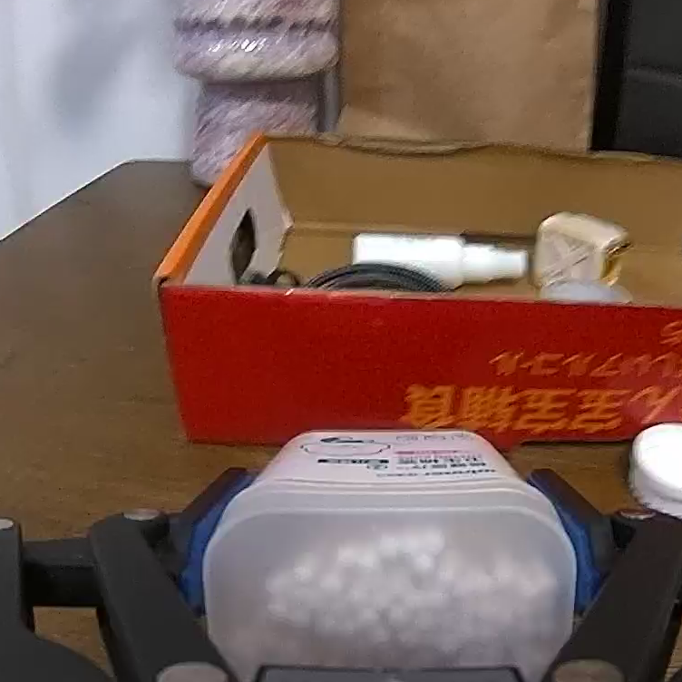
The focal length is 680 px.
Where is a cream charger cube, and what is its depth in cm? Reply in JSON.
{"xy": [583, 247], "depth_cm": 36.6}
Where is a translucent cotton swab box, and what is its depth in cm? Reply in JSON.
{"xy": [388, 555], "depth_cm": 9.6}
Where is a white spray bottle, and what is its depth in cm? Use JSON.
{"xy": [443, 256], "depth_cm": 37.1}
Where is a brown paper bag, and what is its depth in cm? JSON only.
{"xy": [470, 11], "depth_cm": 48.3}
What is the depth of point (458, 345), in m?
0.233
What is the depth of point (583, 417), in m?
0.252
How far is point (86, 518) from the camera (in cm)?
21.5
